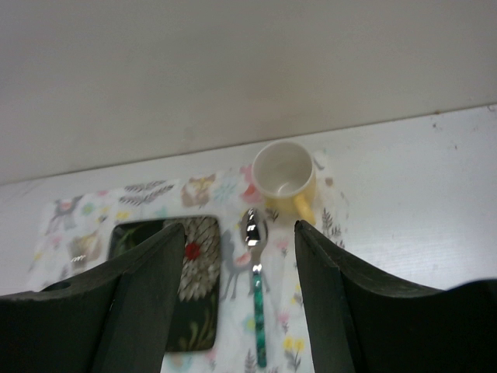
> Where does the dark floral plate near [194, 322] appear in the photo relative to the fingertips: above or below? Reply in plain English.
The dark floral plate near [194, 322] appears below the fingertips in the photo.
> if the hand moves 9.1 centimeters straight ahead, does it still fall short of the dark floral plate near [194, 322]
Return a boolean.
false
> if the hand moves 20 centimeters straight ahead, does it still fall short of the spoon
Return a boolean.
false
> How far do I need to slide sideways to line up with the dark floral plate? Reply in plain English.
7.1 centimeters to the left to line up with the dark floral plate.
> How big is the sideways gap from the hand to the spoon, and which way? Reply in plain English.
From here, 1.2 centimeters to the right.
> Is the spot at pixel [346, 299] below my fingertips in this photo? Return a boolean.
True.
